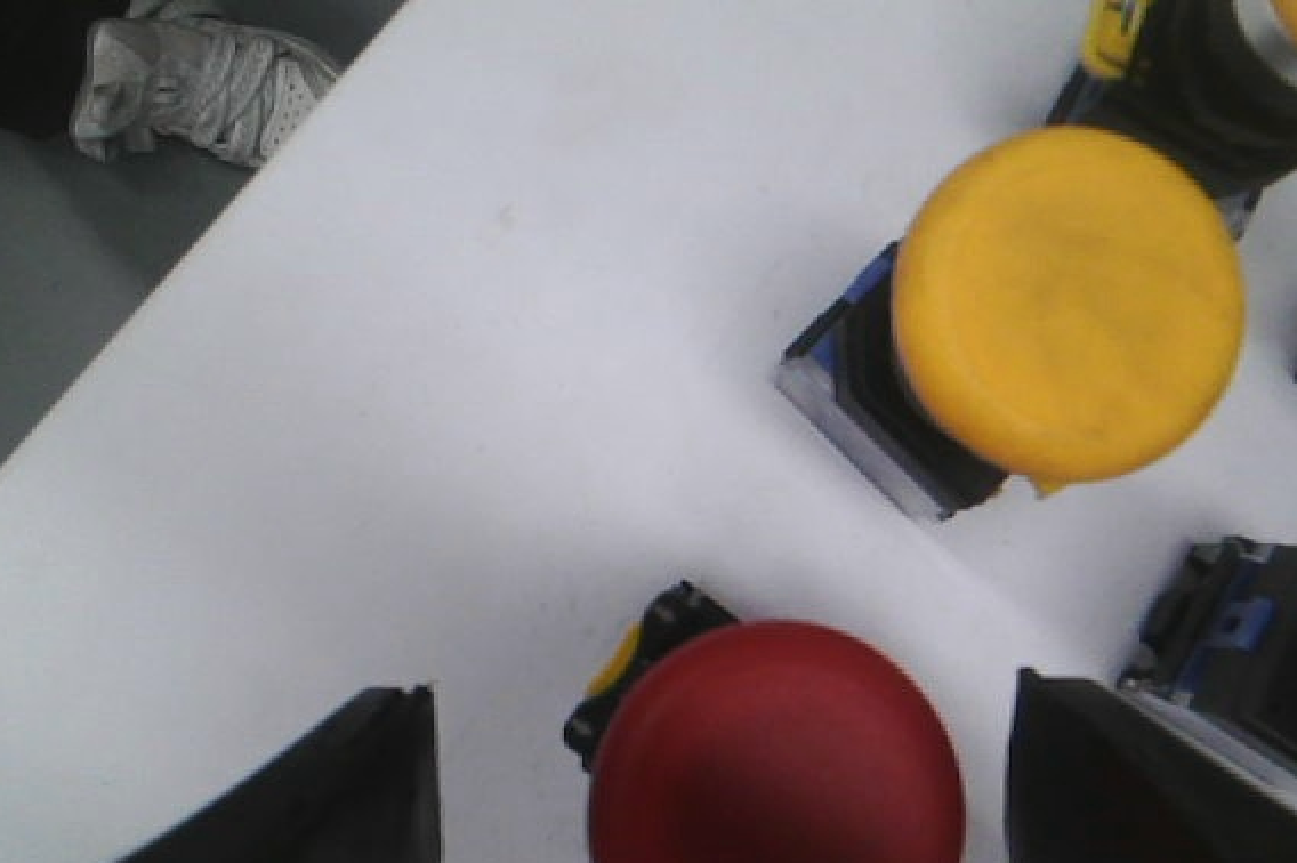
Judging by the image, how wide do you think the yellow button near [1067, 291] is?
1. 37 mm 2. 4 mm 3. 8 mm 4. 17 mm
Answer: 1
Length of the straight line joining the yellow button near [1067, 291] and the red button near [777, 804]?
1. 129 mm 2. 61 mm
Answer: 2
